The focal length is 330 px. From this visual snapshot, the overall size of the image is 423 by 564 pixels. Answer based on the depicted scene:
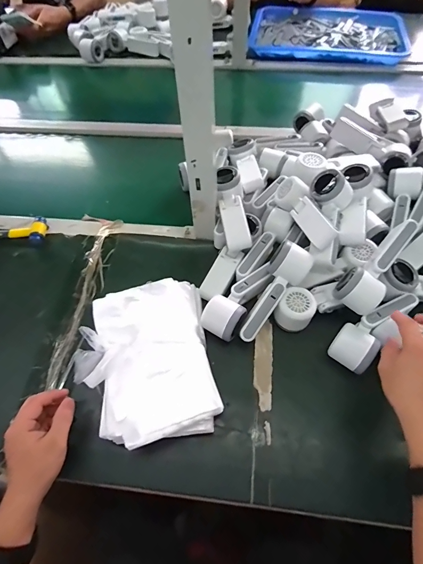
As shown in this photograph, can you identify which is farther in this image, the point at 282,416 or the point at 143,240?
the point at 143,240

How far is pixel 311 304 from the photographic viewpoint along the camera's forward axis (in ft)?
1.630

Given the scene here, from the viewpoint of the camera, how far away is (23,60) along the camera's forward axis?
1.108 meters

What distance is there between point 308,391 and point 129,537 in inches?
16.30

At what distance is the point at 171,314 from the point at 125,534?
414 millimetres

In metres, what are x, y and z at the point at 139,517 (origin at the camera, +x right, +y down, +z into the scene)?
(-0.129, 0.426, 0.594)

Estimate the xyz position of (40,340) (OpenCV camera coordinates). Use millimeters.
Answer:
(-281, 96, 540)

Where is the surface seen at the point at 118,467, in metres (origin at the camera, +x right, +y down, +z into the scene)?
(-0.124, 0.246, 0.436)

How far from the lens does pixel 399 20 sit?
3.424 feet

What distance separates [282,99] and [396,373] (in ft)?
3.245

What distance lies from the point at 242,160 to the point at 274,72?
0.535m

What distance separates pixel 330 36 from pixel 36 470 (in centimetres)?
130.9

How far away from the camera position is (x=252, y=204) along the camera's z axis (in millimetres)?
635

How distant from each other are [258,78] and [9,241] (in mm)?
875

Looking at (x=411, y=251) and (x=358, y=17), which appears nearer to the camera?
(x=411, y=251)

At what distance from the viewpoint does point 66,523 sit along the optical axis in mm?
597

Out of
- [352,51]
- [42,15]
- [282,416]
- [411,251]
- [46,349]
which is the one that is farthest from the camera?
[42,15]

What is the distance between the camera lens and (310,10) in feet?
3.676

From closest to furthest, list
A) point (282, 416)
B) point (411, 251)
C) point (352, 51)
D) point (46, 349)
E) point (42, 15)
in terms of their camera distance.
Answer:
point (282, 416) → point (46, 349) → point (411, 251) → point (352, 51) → point (42, 15)

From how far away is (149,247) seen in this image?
600 mm

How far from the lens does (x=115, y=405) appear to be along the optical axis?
420 millimetres

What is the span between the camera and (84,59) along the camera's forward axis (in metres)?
1.031

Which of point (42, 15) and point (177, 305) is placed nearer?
point (177, 305)
